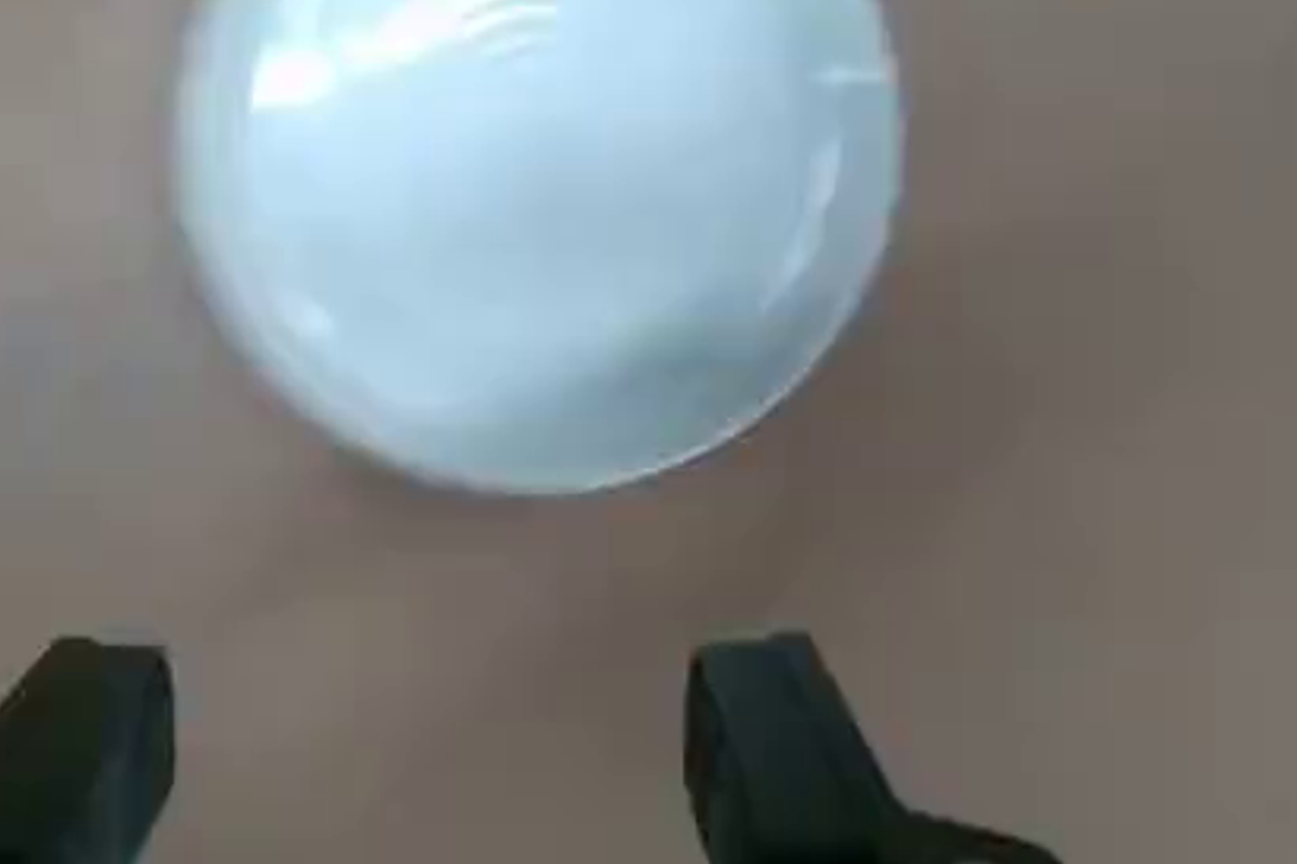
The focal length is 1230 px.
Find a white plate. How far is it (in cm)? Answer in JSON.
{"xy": [539, 106], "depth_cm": 33.2}
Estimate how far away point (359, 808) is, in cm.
36.5
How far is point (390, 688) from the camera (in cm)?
35.9
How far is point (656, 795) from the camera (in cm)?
36.3
